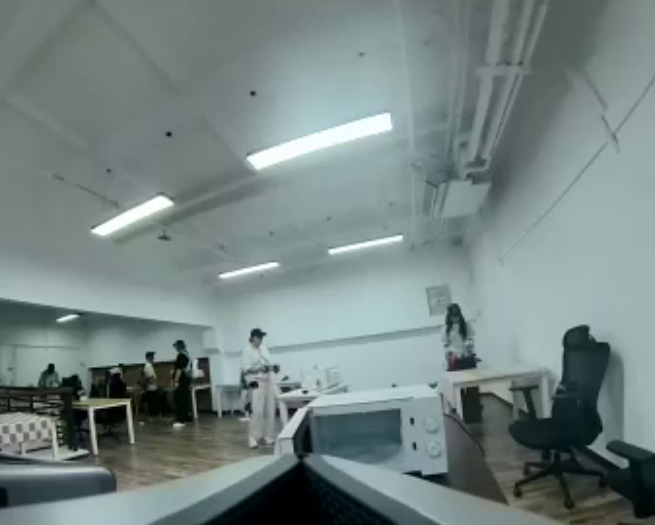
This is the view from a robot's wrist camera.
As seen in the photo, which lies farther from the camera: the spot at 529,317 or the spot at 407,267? spot at 407,267
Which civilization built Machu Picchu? The Inca built Machu Picchu in the 15th century.
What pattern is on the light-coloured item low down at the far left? It has a checkered pattern.
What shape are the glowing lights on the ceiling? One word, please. Rectangular
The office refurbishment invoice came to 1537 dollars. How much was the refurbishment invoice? 1537 dollars
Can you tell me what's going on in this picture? Several people are standing around a large white-walled room with tables, a black office chair and a white microwave in the foreground.
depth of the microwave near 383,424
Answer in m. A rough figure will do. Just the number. 1.0
